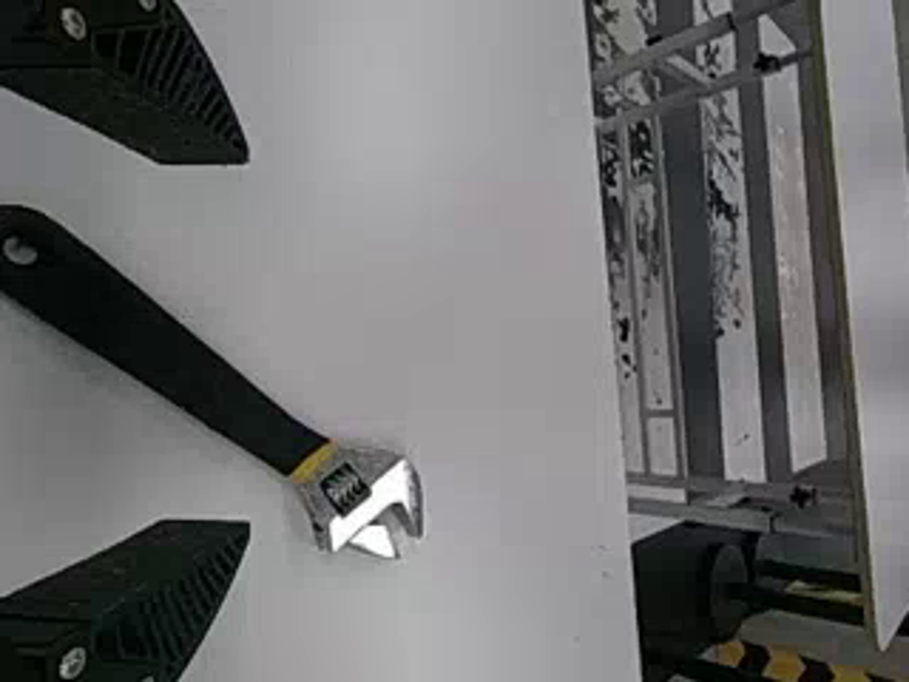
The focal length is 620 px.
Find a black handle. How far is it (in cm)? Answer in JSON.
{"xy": [38, 262], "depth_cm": 18.5}
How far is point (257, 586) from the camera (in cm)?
23.3
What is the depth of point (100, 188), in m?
0.204
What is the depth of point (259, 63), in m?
0.250
